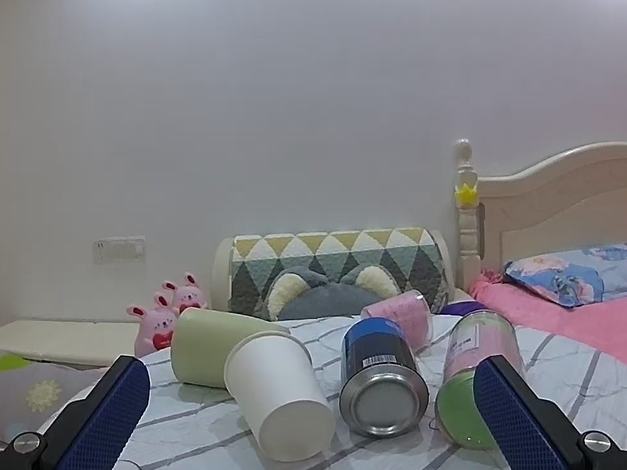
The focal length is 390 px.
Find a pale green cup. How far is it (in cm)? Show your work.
Pixel: (210, 355)
Opposite edges: (220, 389), (233, 313)
Span in pixels = √((233 - 220)² + (389 - 313)²) = 77 px
True span ≈ 7.3 cm
Depth = focal length × true span / span in pixels = 390 × 7.3 / 77 = 37.0 cm
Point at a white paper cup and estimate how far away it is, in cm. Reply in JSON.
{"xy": [278, 399], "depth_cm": 23.0}
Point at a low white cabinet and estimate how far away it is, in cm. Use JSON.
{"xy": [57, 342], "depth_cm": 117.6}
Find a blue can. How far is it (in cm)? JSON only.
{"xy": [380, 377], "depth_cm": 25.5}
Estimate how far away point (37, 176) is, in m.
1.352
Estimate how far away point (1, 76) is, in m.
1.295
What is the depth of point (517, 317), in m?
0.924
